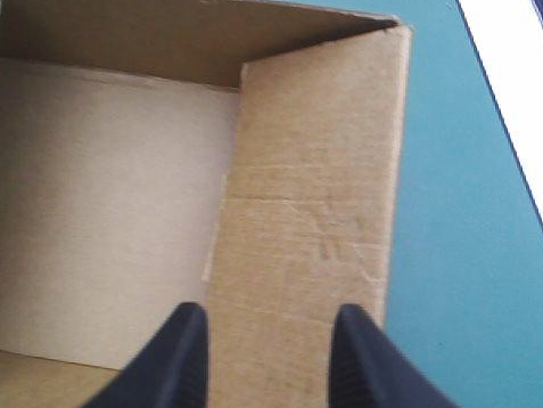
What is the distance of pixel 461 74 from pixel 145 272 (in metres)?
0.22

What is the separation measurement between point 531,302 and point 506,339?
0.02 metres

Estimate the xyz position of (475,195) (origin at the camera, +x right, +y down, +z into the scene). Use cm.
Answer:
(11.5, -0.5, 32.2)

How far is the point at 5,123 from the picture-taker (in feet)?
1.11

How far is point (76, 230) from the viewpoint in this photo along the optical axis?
32.5 centimetres

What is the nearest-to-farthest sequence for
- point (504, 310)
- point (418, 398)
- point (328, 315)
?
point (418, 398), point (328, 315), point (504, 310)

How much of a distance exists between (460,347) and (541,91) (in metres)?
0.15

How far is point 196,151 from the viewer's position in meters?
0.33

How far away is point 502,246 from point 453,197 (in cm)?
3.7

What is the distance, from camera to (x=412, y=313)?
12.38 inches

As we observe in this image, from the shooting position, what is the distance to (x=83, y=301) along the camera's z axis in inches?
12.52

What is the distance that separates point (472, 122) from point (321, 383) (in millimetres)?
189

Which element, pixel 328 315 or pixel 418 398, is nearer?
pixel 418 398

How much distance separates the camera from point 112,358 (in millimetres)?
311

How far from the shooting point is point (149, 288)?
322 millimetres

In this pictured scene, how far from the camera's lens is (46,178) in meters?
0.33

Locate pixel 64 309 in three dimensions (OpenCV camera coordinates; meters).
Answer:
(-0.117, 0.059, 0.317)

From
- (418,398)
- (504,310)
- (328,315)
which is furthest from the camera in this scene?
(504,310)

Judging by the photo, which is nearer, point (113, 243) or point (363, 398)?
point (363, 398)

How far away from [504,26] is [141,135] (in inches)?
8.86

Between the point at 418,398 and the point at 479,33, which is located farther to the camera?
the point at 479,33

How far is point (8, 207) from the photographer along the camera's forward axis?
32.9cm

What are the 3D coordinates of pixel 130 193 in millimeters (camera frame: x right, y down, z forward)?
(-83, -6, 328)
